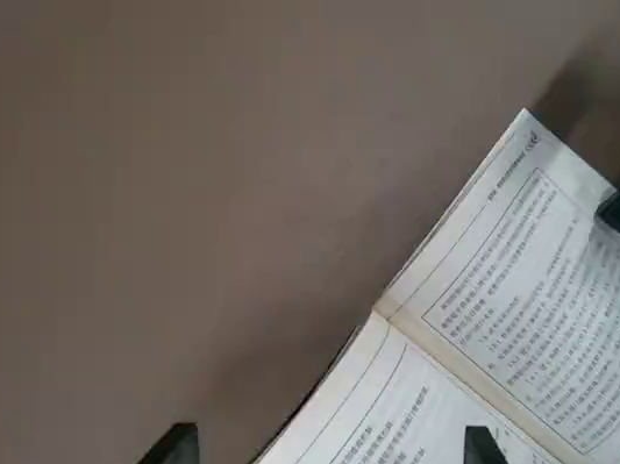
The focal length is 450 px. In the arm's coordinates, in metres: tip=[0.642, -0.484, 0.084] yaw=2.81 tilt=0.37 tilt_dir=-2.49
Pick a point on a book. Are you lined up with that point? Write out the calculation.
Book: pixel (550, 330)
Spot straight below the gripper: (319, 417)
Error right in the image ≈ 0.127 m
Error up in the image ≈ 0.042 m
Image right, in the arm's axes = (cos(yaw), sin(yaw)) = (cos(2.81), sin(2.81)) = (-0.946, 0.326)
Image up, in the arm's axes = (-sin(yaw), cos(yaw)) = (-0.326, -0.946)
Move = error right * image right + error up * image up = 0.127 * (-0.946, 0.326) + 0.042 * (-0.326, -0.946) = (-0.134, 0.002) m
Target = tip + move = (0.642, -0.484) + (-0.134, 0.002) = (0.508, -0.482) m
Length of the move = sqrt((-0.134)^2 + 0.002^2) = 0.134 m
Lined up (within 0.02 m)? 0.134 >= 0.02, so no
